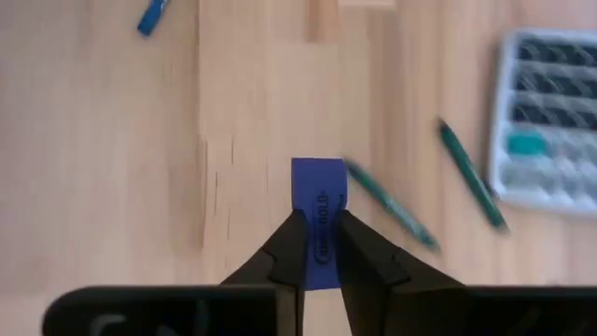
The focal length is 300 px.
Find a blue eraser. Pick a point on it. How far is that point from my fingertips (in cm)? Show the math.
Where the fingertips would meet: pixel (326, 222), depth ≈ 10.9 cm
Blue eraser: pixel (318, 190), depth ≈ 10.5 cm
Forward = object depth - fingertip depth = 10.5 - 10.9 = -0.4 cm
Right of the fingertips ≈ -0.3 cm
Down from the fingertips ≈ -1.2 cm
Distance = √(forward² + right² + down²) = √((-0.4)² + (-0.3)² + (-1.2)²) = 1.3 cm
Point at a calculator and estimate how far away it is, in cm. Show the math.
Pixel: (551, 121)
Opposite edges: (540, 29), (540, 208)
Apparent size = 208 - 29 = 179 px
Physical size ≈ 12.3 cm
Depth = focal length · physical size / apparent size = 300 · 12.3 / 179 = 20.6 cm
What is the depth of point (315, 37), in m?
0.21
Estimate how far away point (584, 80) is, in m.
0.20
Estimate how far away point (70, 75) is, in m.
0.19
